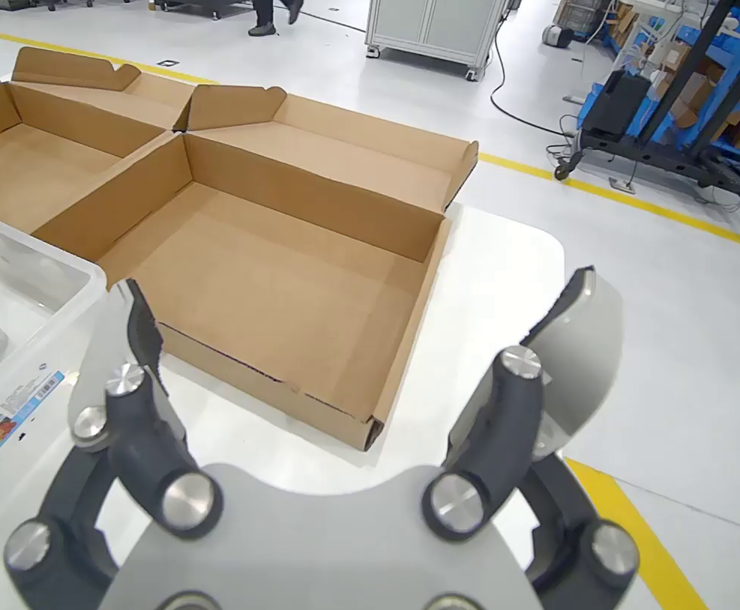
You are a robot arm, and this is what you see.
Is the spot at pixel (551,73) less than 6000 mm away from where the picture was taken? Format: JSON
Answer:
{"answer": true}
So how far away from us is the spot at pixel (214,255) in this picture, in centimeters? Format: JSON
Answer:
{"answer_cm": 36.1}
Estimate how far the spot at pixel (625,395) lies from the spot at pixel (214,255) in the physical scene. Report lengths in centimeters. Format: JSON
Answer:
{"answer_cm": 114.4}
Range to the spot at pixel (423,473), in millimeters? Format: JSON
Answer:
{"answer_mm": 68}
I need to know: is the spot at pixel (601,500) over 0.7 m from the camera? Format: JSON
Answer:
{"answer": true}
